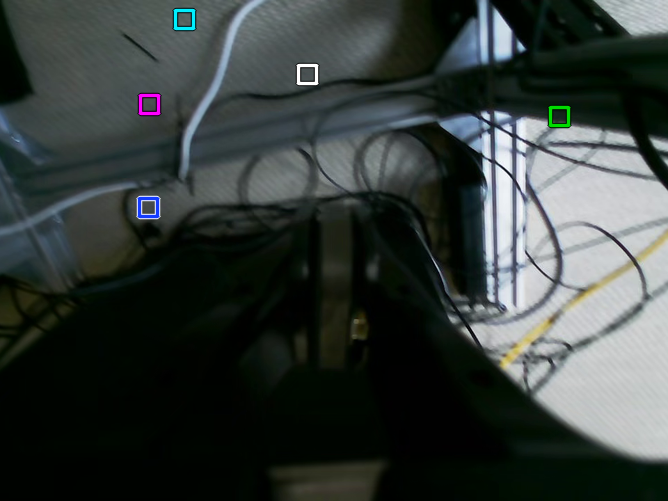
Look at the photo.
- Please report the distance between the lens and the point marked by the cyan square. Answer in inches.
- 22.4 inches.
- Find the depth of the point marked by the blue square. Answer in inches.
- 27.8 inches.
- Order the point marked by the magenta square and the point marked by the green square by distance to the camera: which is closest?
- The point marked by the green square.
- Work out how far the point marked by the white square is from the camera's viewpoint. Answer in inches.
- 23.5 inches.
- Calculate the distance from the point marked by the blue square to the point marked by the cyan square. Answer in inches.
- 12.8 inches.
